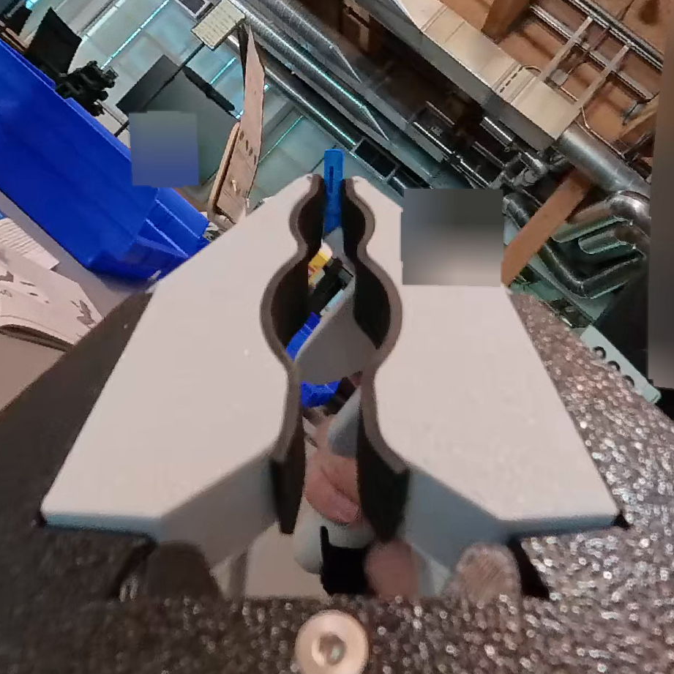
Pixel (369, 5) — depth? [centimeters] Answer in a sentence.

Measured from the camera, pixel (369, 5) is 381.8cm away.

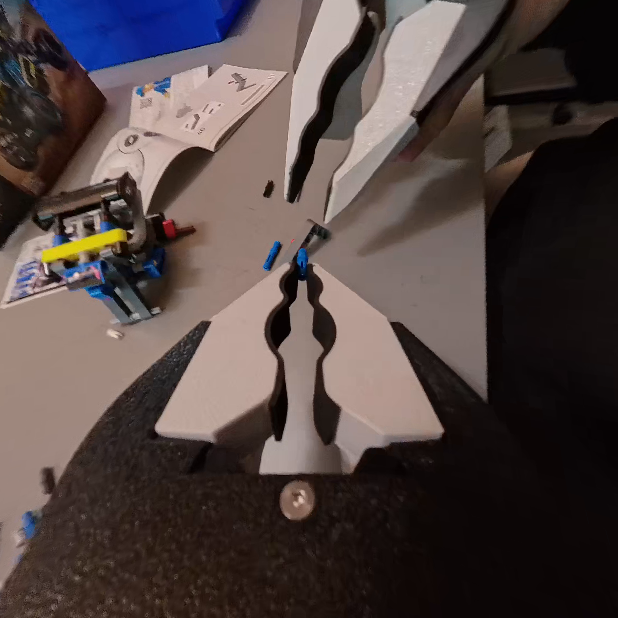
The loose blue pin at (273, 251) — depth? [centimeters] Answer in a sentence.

Measured from the camera, the loose blue pin at (273, 251) is 21.7cm away.

